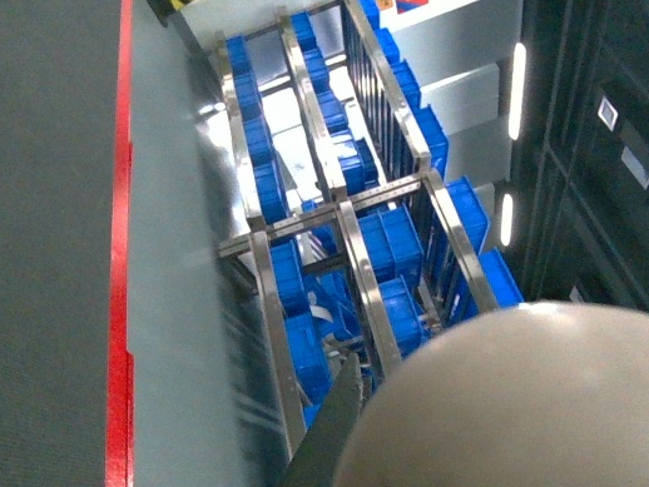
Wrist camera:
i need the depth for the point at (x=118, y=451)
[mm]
Approximately 384 mm
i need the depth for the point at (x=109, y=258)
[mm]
Approximately 469 mm
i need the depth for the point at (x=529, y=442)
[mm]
Approximately 69 mm
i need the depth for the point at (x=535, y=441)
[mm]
Approximately 69 mm
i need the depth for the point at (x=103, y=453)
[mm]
Approximately 365 mm
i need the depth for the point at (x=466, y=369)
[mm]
Approximately 81 mm
